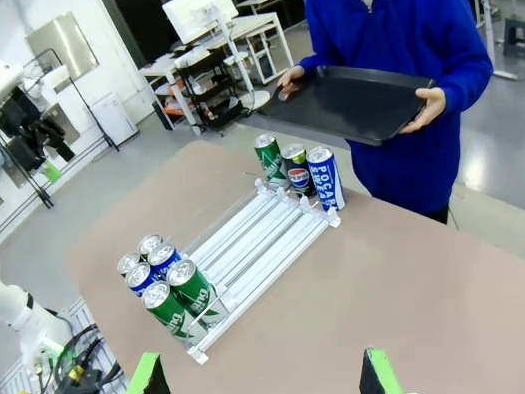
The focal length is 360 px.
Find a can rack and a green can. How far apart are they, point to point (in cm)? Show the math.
Can rack: at (245, 250), depth ~ 73.7 cm
Green can: at (267, 149), depth ~ 75.6 cm
Offset in the image plane ~ 21.8 cm
Depth offset = 75.6 - 73.7 = 1.9 cm
Distance = sqrt(offset in the image plane**2 + depth offset**2) = sqrt(21.8**2 + 1.9**2) = 21.9 cm
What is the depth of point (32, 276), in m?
2.738
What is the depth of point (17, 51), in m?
2.920
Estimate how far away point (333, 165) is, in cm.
66.2
